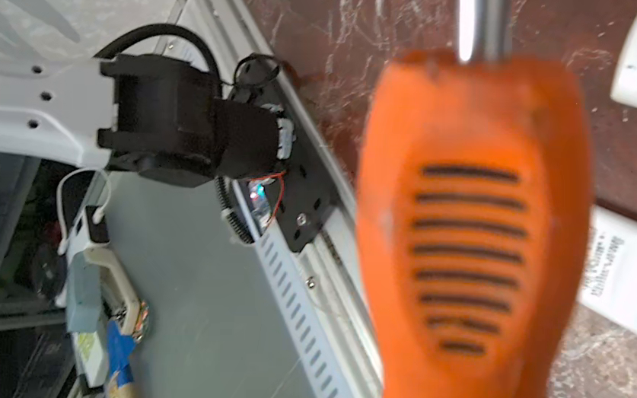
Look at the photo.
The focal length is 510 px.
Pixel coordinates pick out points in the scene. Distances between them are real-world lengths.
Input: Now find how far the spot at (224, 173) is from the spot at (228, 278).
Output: 13.7 centimetres
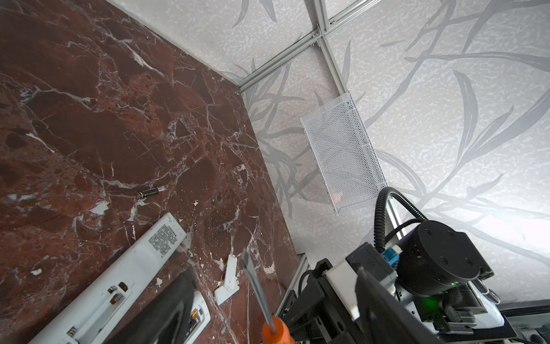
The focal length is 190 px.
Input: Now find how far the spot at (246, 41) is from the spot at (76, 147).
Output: 58.1 centimetres
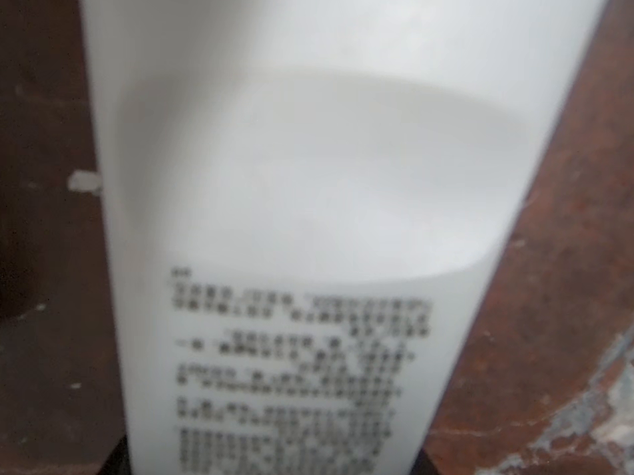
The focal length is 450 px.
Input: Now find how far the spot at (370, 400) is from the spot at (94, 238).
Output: 4.8 centimetres
